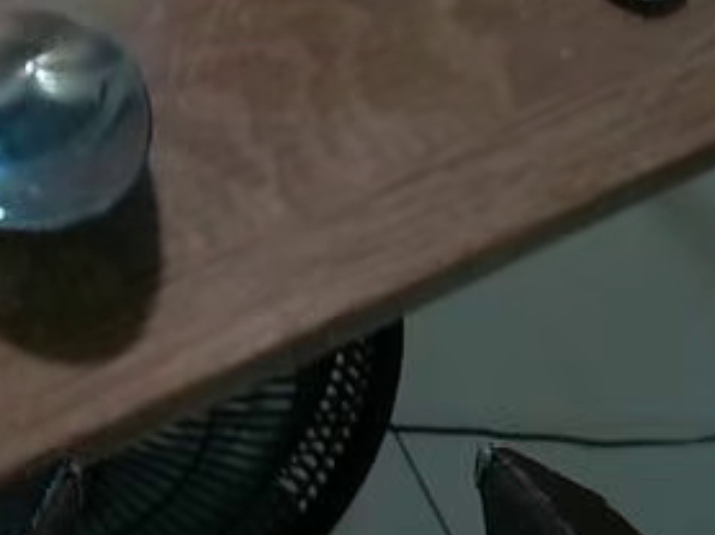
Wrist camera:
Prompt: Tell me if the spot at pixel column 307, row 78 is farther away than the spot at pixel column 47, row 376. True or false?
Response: true

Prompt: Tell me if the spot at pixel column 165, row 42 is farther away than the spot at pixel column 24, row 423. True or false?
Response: true

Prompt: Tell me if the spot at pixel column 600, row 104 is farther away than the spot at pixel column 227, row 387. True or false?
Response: true

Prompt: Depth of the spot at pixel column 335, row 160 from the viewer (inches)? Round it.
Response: About 7 inches from the camera.

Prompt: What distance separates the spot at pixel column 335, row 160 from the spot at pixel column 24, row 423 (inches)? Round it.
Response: About 3 inches, straight-line.

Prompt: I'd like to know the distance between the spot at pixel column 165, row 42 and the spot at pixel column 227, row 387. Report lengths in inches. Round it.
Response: About 3 inches.

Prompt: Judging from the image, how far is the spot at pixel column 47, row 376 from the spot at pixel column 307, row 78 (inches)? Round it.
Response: 3 inches or so.

